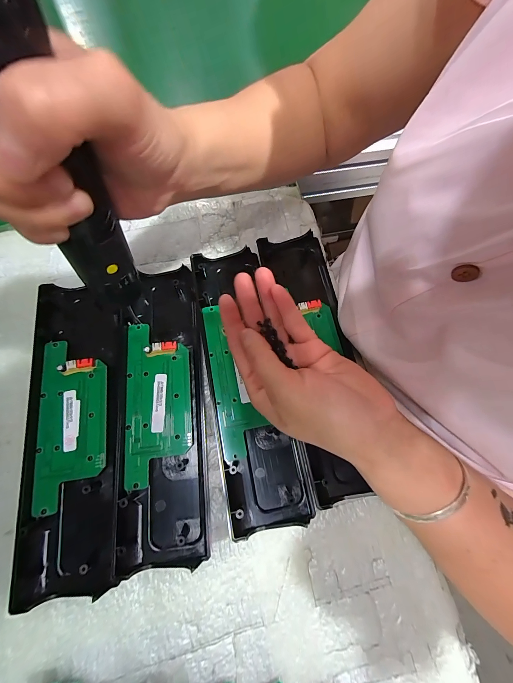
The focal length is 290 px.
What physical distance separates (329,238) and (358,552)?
1047 mm

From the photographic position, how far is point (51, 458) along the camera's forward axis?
0.229 m

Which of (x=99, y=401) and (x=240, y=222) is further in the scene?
(x=240, y=222)

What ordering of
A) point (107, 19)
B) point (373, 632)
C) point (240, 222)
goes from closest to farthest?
1. point (373, 632)
2. point (240, 222)
3. point (107, 19)

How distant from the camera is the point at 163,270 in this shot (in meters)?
0.297

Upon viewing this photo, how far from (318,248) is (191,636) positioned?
351 mm

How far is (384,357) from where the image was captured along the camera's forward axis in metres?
0.201

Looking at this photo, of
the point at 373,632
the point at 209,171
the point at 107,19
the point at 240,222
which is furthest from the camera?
the point at 107,19

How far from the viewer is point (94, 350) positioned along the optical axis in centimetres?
26.1

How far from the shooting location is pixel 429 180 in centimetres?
13.8

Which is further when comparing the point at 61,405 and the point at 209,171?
the point at 61,405

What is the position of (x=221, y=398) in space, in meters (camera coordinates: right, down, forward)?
(-0.031, 0.049, 0.251)

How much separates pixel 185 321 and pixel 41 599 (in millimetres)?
231

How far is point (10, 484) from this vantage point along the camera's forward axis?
0.228 meters

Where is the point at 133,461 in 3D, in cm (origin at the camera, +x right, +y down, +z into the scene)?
(-10.0, 9.7, 23.2)

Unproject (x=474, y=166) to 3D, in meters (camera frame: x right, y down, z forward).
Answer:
(0.093, -0.075, 0.122)

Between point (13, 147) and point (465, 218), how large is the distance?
0.176 meters

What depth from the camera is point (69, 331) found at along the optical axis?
0.265 meters

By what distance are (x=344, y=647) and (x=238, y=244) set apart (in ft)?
1.164

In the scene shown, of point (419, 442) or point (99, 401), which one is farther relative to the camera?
point (99, 401)

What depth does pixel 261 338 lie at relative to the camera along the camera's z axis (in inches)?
7.70

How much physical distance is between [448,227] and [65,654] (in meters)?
0.361

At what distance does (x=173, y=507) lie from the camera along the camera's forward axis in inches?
9.15
